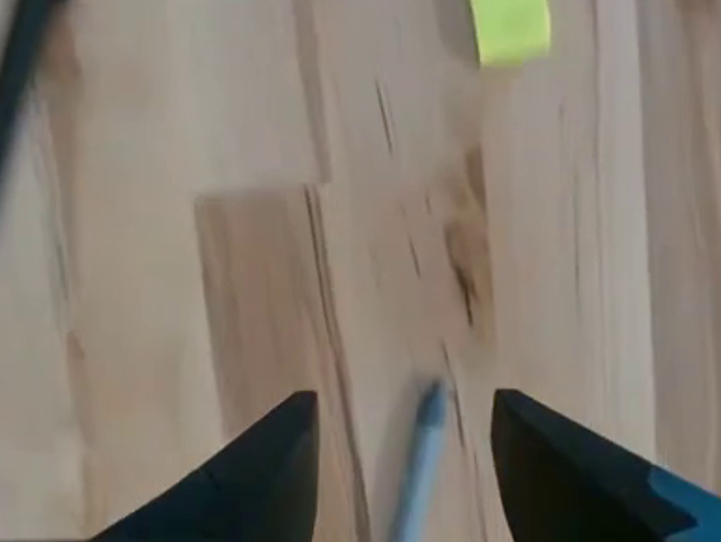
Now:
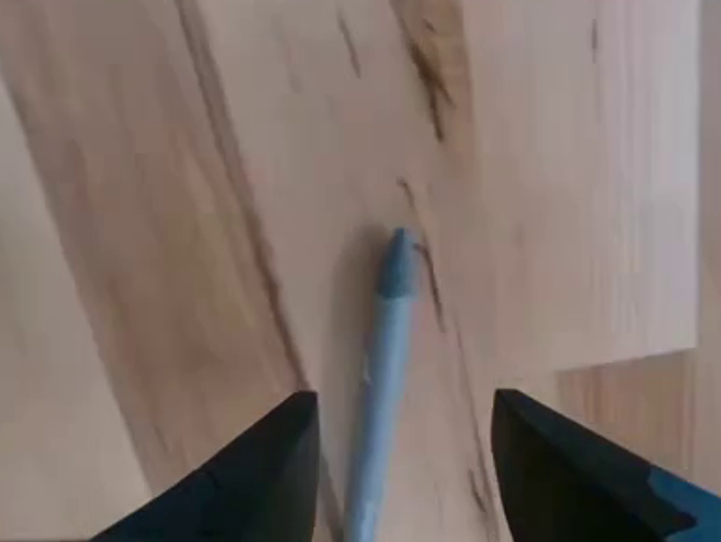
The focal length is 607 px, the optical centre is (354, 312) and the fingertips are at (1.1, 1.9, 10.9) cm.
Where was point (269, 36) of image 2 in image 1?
[365, 249]
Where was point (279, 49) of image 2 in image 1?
[370, 258]
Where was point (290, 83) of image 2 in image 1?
[375, 280]
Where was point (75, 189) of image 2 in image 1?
[229, 329]
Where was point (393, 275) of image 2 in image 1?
[430, 409]
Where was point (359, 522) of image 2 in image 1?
out of view
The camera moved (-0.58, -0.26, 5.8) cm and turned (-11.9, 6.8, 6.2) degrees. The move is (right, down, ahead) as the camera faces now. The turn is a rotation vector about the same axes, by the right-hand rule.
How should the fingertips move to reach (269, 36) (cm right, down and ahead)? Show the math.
Same point in image 1: (365, 249)
Lens distortion: small
Without the rotation = (365, 249) rotated by (11.9, -6.8, -6.2) degrees = (277, 119)
Shift in y = 119 - 36 = 83 px
Pixels from centre = 119 - 312 = -193 px
Depth = (focal length * move down - pixels from centre * move ahead) / shift = (607 * (-0.26) - (-193) * 5.8) / 83 = (-157.82 - (-1119.4)) / 83 = 961.58 / 83 = 11.6 cm
Right of the camera = (x - centre x) * depth / focal length = (269 - 354) * 11.6 / 607 = -1.6 cm
Down from the camera = (y - centre y) * depth / focal length = (36 - 312) * 11.6 / 607 = -5.3 cm
From the fingertips = (right, down, depth) - fingertips = (-1.6, -5.3, 11.6) - (1.1, 1.9, 10.9) = (-2.7, -7.2, 0.7) cm
Between the fingers? no
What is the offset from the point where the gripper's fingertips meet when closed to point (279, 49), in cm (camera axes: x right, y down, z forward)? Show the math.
Same point in image 1: (370, 258)
Lens distortion: small
Without the rotation = (370, 258) rotated by (11.9, -6.8, -6.2) degrees = (284, 129)
Shift in y = 129 - 49 = 80 px
Pixels from centre = 129 - 312 = -183 px
Depth = (focal length * move down - pixels from centre * move ahead) / shift = (607 * (-0.26) - (-183) * 5.8) / 80 = (-157.82 - (-1061.4)) / 80 = 903.58 / 80 = 11.3 cm
Right of the camera = (x - centre x) * depth / focal length = (279 - 354) * 11.3 / 607 = -1.4 cm
Down from the camera = (y - centre y) * depth / focal length = (49 - 312) * 11.3 / 607 = -4.9 cm
From the fingertips = (right, down, depth) - fingertips = (-1.4, -4.9, 11.3) - (1.1, 1.9, 10.9) = (-2.5, -6.8, 0.4) cm
Between the fingers? no
